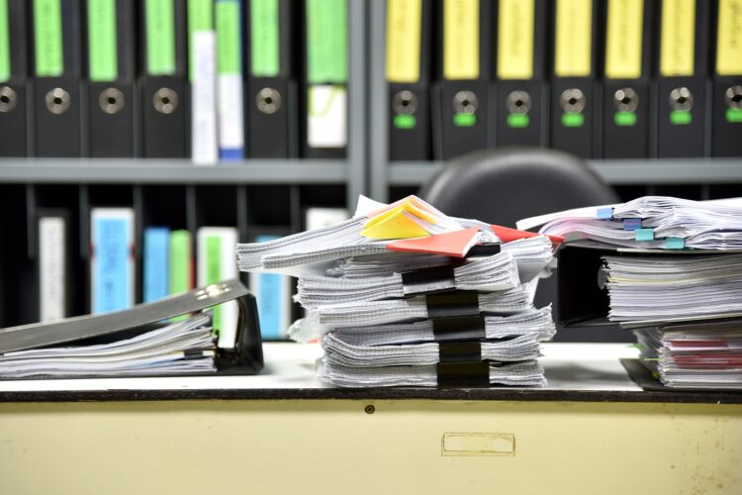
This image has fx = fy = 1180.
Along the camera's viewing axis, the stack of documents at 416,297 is 43.9 inches out.
